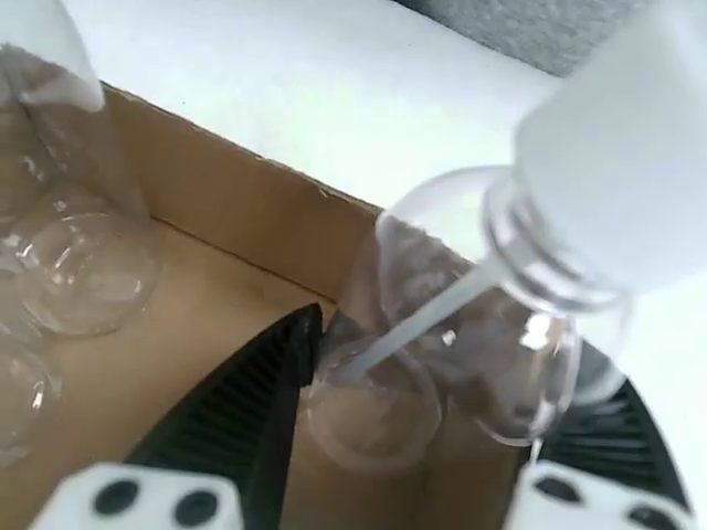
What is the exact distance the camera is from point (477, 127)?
0.697ft

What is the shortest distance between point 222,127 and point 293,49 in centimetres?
5.2

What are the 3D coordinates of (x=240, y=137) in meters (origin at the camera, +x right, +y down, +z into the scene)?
(-0.045, -0.047, 0.185)

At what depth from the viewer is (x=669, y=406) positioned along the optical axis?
17.1 centimetres

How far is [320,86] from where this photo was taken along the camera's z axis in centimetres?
20.4

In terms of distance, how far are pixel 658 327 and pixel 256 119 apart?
169 millimetres

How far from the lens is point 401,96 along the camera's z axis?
0.690 ft

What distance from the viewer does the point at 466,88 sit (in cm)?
22.1

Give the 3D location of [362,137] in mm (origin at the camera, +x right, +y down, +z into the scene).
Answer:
(0, -51, 196)

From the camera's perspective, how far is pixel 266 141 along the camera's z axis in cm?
18.6

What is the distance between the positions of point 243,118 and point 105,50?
2.32 inches

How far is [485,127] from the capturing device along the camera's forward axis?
8.41 inches

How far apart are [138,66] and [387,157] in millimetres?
100

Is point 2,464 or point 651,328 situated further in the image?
point 651,328

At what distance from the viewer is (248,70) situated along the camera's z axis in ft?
0.66

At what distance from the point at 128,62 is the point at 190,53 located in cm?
2.3

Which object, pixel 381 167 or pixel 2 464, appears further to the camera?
pixel 381 167

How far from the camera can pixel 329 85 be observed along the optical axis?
0.20 metres

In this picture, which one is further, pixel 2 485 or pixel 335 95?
pixel 335 95

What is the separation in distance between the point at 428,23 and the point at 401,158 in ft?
0.28

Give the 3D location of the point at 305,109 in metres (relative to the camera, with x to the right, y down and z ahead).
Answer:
(-0.022, -0.061, 0.197)
